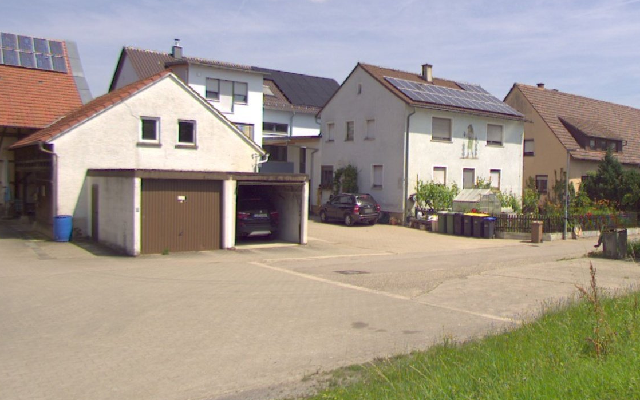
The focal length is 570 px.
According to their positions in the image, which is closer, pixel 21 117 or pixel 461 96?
pixel 21 117

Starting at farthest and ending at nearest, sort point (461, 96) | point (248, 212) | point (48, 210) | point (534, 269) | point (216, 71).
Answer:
point (216, 71), point (461, 96), point (48, 210), point (248, 212), point (534, 269)

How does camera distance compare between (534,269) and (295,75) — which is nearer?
(534,269)

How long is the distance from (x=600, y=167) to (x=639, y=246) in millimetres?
20815

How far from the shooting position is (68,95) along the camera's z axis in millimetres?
34342

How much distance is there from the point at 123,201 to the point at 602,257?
15.3 m

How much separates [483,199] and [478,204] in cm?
233

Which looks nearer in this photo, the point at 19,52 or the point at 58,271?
the point at 58,271

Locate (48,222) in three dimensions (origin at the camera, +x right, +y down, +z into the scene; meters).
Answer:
(-9.93, 0.81, 22.75)

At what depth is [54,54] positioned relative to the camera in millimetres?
37072

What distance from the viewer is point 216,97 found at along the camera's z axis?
3782cm

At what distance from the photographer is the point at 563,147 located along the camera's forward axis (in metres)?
40.4

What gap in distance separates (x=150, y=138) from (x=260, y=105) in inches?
566

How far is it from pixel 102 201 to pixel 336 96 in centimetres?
1921

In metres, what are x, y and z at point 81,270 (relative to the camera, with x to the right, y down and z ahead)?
(-5.81, 1.67, 15.06)

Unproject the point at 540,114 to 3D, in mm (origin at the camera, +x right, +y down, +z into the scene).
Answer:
(17060, -6381, 41978)

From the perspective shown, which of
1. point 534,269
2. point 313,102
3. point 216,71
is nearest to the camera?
point 534,269

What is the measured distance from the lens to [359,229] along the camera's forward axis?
2875 centimetres

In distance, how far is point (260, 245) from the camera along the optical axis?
2040 centimetres

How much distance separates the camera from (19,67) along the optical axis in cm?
3514

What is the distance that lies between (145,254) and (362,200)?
14.8 meters

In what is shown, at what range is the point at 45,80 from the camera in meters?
34.8

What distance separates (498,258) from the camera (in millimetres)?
17896
